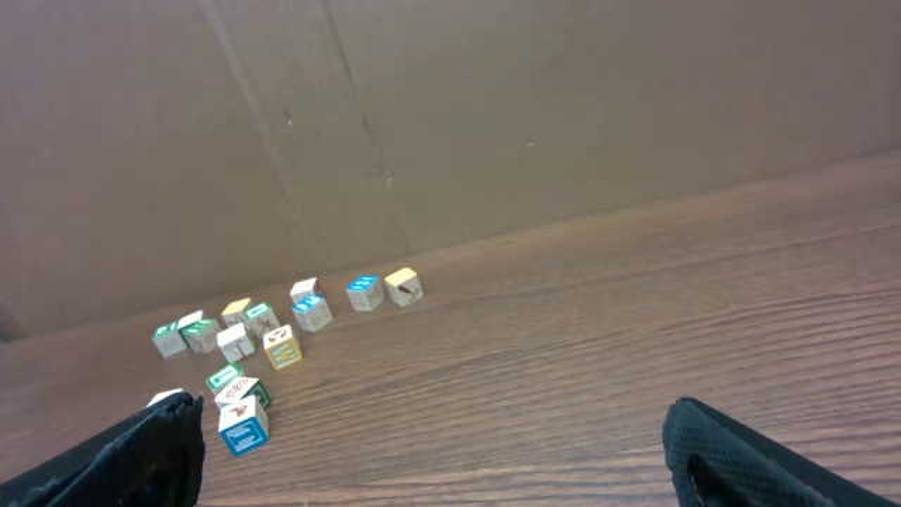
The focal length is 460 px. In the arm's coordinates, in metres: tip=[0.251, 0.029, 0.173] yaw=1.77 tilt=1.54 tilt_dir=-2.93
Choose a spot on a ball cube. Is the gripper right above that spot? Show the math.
Ball cube: at (363, 289)
Spot straight below the gripper: below the image
Offset right in the image ≈ -0.148 m
Offset up in the image ≈ 0.383 m
Image right, in the arm's axes = (cos(yaw), sin(yaw)) = (cos(1.77), sin(1.77)) = (-0.198, 0.980)
Image up, in the arm's axes = (-sin(yaw), cos(yaw)) = (-0.980, -0.198)
Move = offset right * image right + offset up * image up = -0.148 * (-0.198, 0.980) + 0.383 * (-0.980, -0.198) = (-0.346, -0.221) m
Target = tip + move = (0.251, 0.029) + (-0.346, -0.221) = (-0.095, -0.192) m
Distance to move = sqrt((-0.346)^2 + (-0.221)^2) = 0.411 m
Lined up (within 0.02 m)? 0.411 >= 0.02, so no
